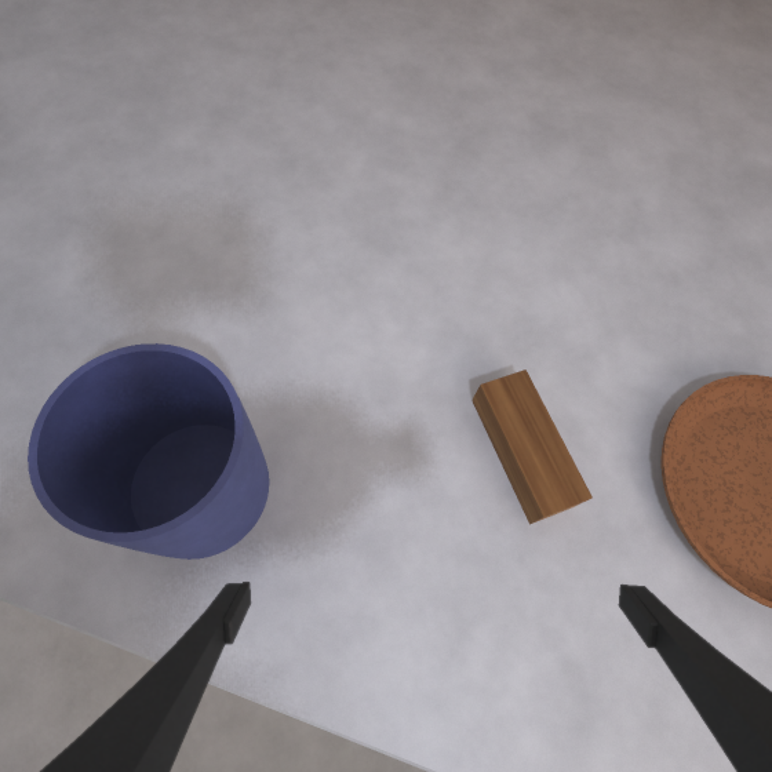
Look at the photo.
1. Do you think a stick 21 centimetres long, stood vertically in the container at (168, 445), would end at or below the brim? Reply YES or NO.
NO
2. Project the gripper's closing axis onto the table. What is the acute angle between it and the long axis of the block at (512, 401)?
69°
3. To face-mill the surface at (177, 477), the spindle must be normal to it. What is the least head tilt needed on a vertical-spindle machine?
0°
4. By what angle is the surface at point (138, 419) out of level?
88°
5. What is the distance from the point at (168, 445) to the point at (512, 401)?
25 centimetres
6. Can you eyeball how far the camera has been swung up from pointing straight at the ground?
24°
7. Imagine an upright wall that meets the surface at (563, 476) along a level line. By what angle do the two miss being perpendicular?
0°
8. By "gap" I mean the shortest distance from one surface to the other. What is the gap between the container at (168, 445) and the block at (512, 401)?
16 centimetres
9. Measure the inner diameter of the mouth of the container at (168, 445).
10 centimetres
